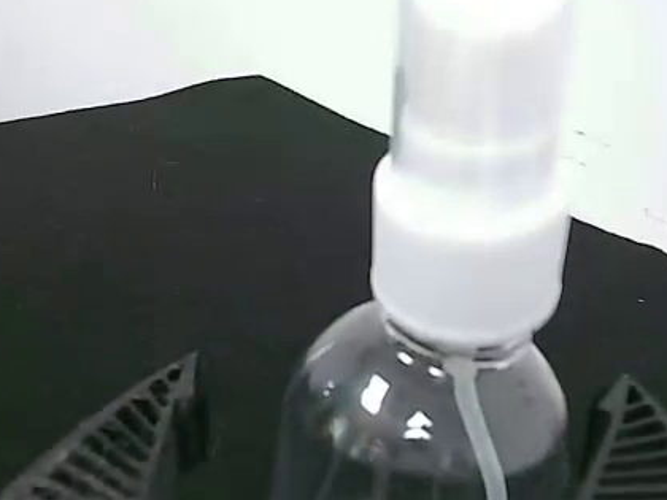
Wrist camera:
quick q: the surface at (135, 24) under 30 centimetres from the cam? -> nope
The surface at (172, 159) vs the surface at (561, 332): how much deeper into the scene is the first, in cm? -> approximately 7.7 centimetres
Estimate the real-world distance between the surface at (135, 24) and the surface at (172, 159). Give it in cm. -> approximately 39.0 centimetres
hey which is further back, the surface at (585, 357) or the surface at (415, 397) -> the surface at (585, 357)
